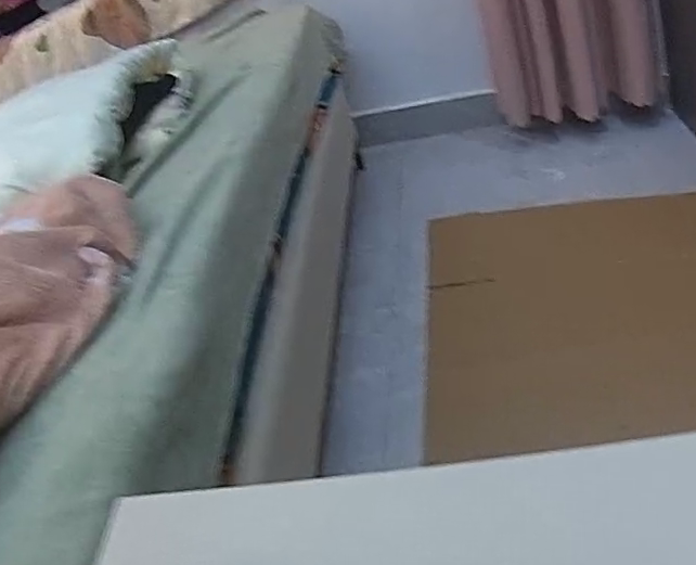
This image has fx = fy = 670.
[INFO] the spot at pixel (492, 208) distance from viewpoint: 55.9in
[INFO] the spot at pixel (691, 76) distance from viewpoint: 55.1in
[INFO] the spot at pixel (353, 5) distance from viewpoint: 63.6in
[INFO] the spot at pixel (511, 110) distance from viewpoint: 62.9in
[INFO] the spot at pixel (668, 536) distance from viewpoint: 10.7in
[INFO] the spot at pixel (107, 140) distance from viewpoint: 33.0in
